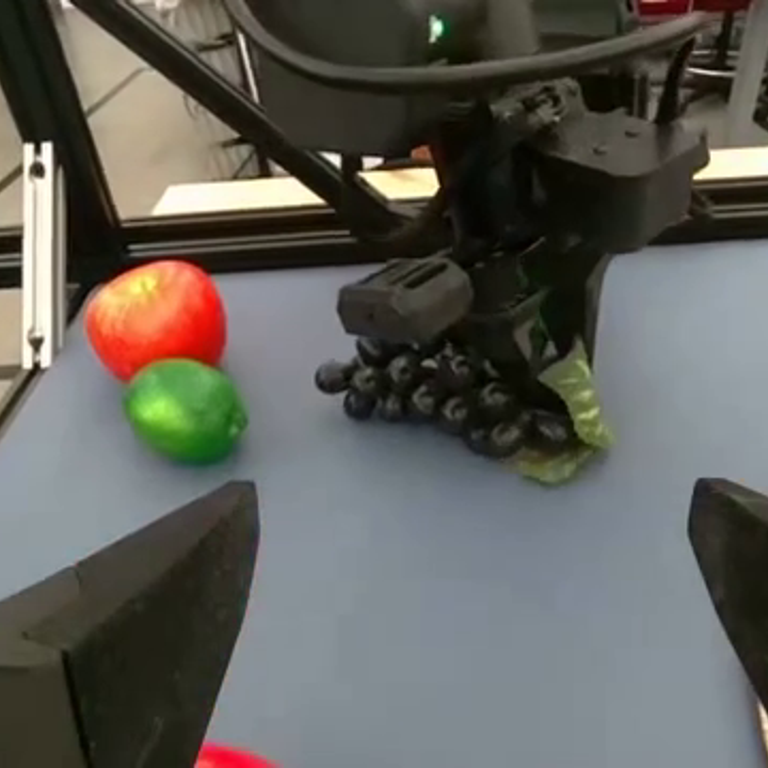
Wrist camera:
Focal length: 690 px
Q1. Would you need to subtract from the red apple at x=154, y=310's x-coordinate to reach the centre's x?
A1. no

Q2. If arms enter from the left and right edges of the photo and the nearer arm always does the grasp, should the left arm take the lime?
A2. yes

Q3. A gripper heading camera-left to come level with the lime halts here. Which error is this, stopped short or overshot?
A3. stopped short

Q4. To close the horizontal gap between the red apple and the gripper by moving only the red apple, should it be shifted left or right?
A4. right

